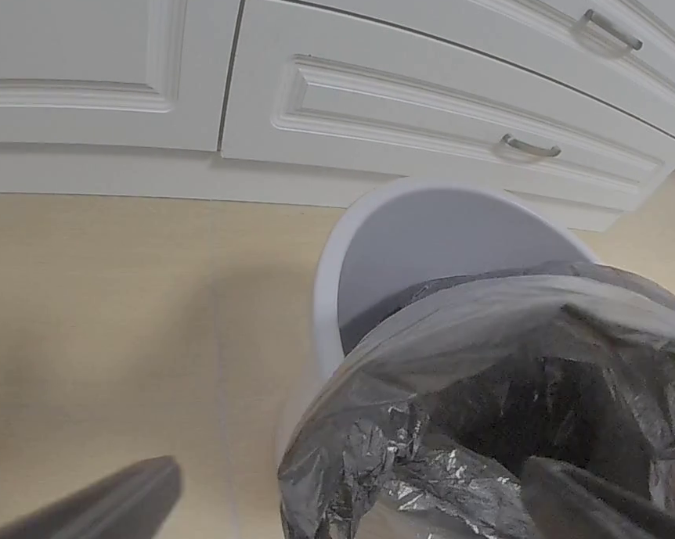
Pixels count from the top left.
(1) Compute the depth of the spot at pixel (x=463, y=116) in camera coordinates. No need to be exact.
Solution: 0.46 m from the camera.
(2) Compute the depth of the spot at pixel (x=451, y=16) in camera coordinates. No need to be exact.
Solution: 0.35 m from the camera.
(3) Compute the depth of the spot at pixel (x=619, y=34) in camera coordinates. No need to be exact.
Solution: 0.37 m from the camera.
